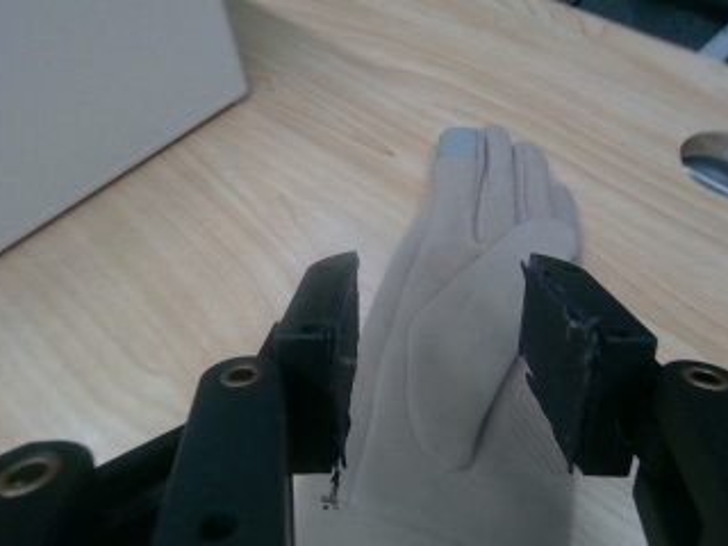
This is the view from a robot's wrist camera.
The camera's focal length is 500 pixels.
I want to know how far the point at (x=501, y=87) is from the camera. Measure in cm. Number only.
28.8
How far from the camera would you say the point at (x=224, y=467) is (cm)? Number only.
5.4
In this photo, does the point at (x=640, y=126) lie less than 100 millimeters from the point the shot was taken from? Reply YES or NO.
NO
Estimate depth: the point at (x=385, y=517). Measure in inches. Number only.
6.1
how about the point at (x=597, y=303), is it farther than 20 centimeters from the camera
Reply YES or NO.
NO
